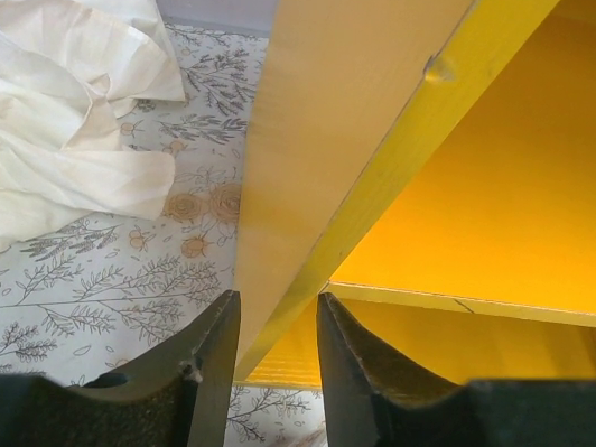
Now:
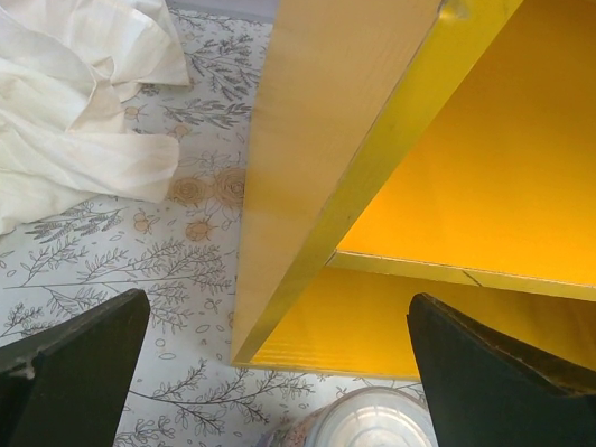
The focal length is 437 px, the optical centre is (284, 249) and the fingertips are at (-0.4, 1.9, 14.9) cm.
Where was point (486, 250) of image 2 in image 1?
[479, 278]
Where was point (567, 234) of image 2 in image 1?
[561, 261]
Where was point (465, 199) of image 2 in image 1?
[459, 227]
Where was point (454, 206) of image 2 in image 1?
[447, 234]
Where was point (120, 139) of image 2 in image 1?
[116, 156]
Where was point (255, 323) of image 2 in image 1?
[254, 340]
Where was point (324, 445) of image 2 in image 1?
out of view
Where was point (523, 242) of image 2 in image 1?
[516, 269]
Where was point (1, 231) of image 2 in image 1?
out of view
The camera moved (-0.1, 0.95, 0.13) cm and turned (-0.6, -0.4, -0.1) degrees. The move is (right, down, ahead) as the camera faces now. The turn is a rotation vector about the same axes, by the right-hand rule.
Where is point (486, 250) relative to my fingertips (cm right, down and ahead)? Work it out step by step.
Match in image 1: (479, 278)
Lens distortion: small
Without the rotation = (479, 278) rotated by (0.6, 0.4, 0.1) degrees = (482, 274)
Parallax in y = 274 - 250 = 24 px
Pixels from centre = 274 - 249 = 25 px
Depth = (focal length · move down - pixels from centre · move ahead) / parallax = (437 · 0.95 - 25 · 0.13) / 24 = (415.15 - 3.25) / 24 = 411.9 / 24 = 17.2 cm
Right of the camera = (x - centre x) · depth / focal length = (486 - 284) · 17.2 / 437 = 8.0 cm
Down from the camera = (y - centre y) · depth / focal length = (250 - 249) · 17.2 / 437 = 0.0 cm
Offset = (right, down, depth) - fingertips = (8.0, 0.0, 17.2) - (-0.4, 1.9, 14.9) = (8.4, -1.9, 2.3) cm
Between the fingers? no
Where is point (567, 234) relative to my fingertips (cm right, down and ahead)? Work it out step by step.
Match in image 1: (561, 261)
Lens distortion: small
Without the rotation = (561, 261) rotated by (0.6, 0.4, 0.1) degrees = (565, 257)
Parallax in y = 257 - 234 = 23 px
Pixels from centre = 257 - 249 = 8 px
Depth = (focal length · move down - pixels from centre · move ahead) / parallax = (437 · 0.95 - 8 · 0.13) / 23 = (415.15 - 1.04) / 23 = 414.11 / 23 = 18.0 cm
Right of the camera = (x - centre x) · depth / focal length = (567 - 284) · 18.0 / 437 = 11.7 cm
Down from the camera = (y - centre y) · depth / focal length = (234 - 249) · 18.0 / 437 = -0.6 cm
Offset = (right, down, depth) - fingertips = (11.7, -0.6, 18.0) - (-0.4, 1.9, 14.9) = (12.1, -2.5, 3.1) cm
Between the fingers? no
